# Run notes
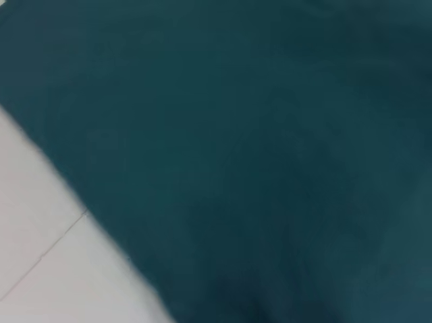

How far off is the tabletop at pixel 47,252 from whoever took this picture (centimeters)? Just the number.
34.3
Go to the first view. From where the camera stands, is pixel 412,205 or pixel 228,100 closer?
pixel 412,205
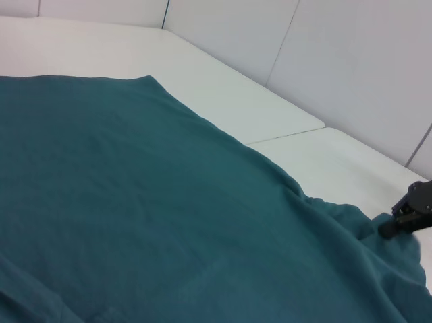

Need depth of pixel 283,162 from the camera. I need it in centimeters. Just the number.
67.7
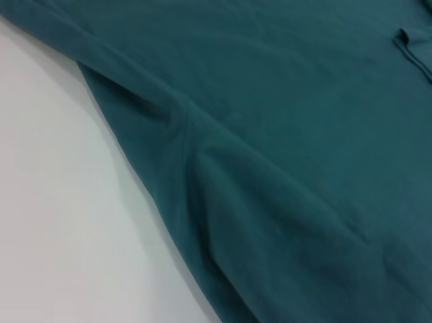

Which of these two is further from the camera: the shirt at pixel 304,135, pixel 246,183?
shirt at pixel 304,135
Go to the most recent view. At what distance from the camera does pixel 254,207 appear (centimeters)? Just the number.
25.4
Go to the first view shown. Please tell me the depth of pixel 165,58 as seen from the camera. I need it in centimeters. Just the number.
38.8
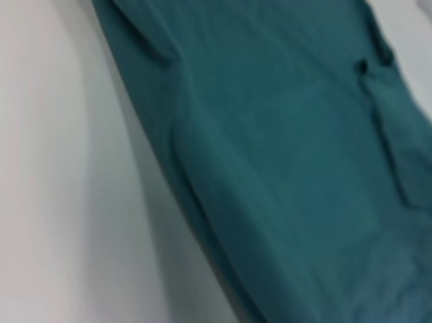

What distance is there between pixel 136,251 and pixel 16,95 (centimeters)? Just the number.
10.2
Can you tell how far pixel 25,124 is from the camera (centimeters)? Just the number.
21.0
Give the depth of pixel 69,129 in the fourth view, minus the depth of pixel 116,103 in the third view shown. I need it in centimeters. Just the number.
-8.4
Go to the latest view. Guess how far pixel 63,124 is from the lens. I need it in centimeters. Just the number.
22.1
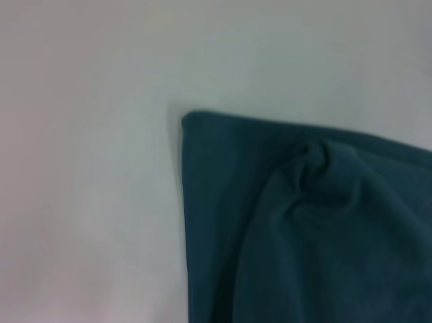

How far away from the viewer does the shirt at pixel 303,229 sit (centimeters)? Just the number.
29.6
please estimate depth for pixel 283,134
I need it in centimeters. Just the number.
31.6
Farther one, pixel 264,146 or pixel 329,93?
pixel 329,93
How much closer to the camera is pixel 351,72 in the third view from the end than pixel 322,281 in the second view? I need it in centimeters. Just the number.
6.2
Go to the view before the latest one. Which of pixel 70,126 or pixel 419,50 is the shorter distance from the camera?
pixel 70,126
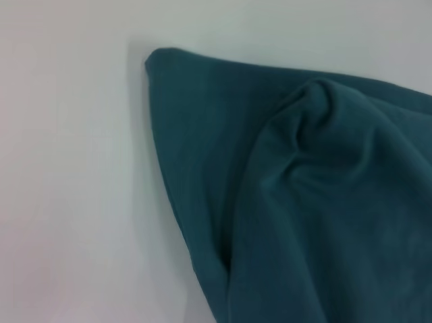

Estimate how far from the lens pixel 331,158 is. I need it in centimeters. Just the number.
25.0
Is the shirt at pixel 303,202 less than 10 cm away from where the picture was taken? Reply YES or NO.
NO.
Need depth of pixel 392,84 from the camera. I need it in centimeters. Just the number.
30.2
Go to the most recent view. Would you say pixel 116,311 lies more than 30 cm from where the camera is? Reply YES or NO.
NO.
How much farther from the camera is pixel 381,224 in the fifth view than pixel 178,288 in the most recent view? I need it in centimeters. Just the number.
12.9
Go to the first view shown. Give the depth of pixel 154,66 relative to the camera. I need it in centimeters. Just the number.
38.8
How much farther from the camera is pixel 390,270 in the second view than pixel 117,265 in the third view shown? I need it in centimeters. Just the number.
25.4
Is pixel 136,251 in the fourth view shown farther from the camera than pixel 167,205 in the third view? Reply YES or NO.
NO.
